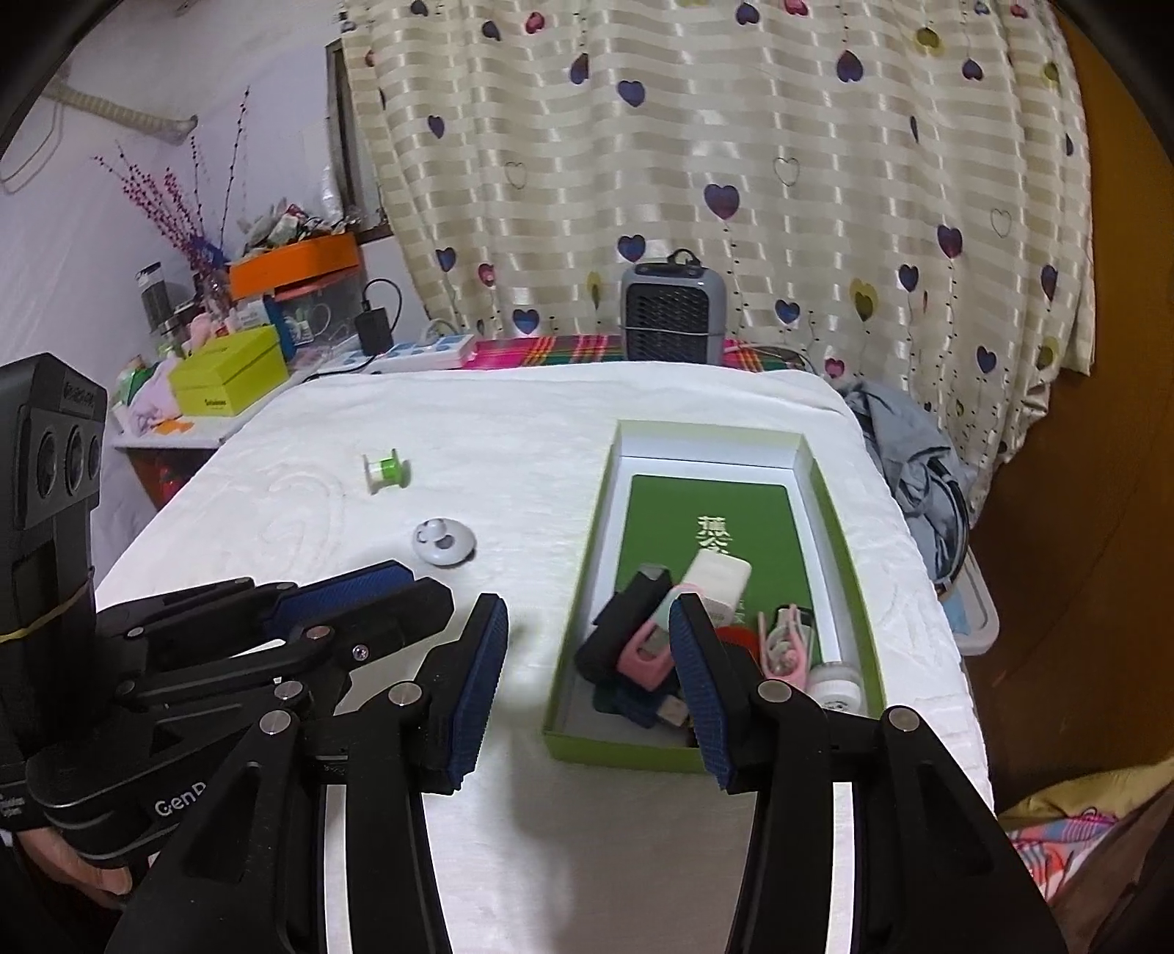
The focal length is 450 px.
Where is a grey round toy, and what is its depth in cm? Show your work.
Position in the image: (442, 541)
Edge pixels: (412, 543), (476, 543)
Apparent size = 476 - 412 = 64 px
Physical size ≈ 4.2 cm
Distance from the camera = focal length · physical size / apparent size = 450 · 4.2 / 64 = 29.5 cm
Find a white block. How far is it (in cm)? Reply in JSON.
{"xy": [720, 580], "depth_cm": 22.6}
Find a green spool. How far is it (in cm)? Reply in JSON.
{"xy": [387, 470], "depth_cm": 35.0}
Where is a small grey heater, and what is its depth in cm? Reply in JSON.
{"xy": [672, 312], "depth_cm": 44.4}
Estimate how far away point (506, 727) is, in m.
0.194
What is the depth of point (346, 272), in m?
0.767
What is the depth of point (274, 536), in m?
0.315
